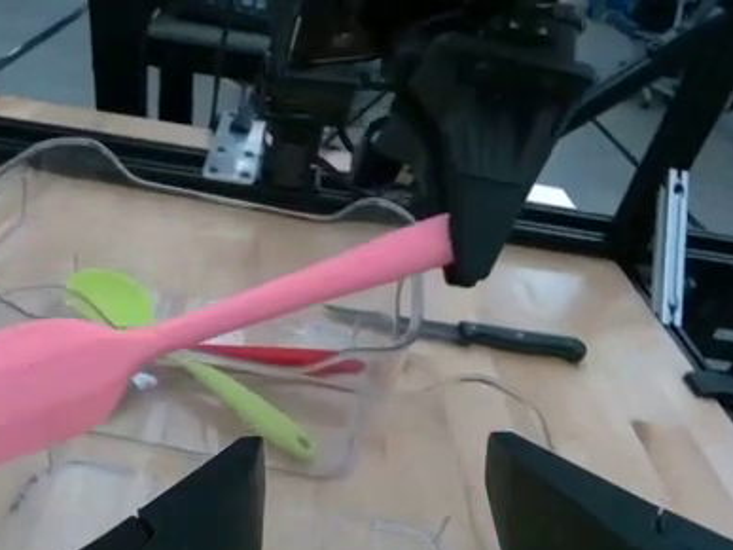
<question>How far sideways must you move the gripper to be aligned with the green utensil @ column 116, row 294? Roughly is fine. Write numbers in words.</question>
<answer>left: fifteen centimetres</answer>
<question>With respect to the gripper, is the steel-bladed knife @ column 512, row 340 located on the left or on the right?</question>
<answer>right</answer>
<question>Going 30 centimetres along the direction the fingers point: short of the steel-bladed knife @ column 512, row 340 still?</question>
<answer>yes</answer>
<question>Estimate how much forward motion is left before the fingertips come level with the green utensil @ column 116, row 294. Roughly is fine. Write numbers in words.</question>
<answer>thirty-one centimetres</answer>
